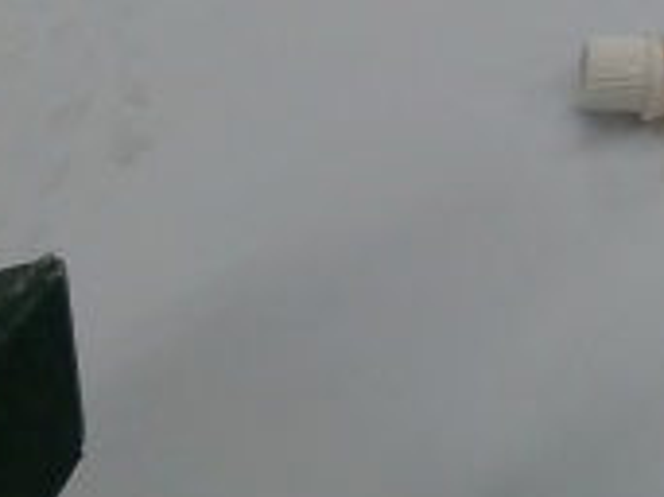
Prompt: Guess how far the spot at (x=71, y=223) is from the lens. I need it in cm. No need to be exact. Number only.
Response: 22

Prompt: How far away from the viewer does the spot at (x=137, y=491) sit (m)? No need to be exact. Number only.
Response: 0.17

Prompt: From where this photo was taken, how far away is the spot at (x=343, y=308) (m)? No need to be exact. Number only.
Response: 0.19

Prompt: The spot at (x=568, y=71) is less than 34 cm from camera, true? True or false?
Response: true

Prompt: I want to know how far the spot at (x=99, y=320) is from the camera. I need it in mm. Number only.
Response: 201

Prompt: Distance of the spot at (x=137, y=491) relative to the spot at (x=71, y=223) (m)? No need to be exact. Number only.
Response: 0.08

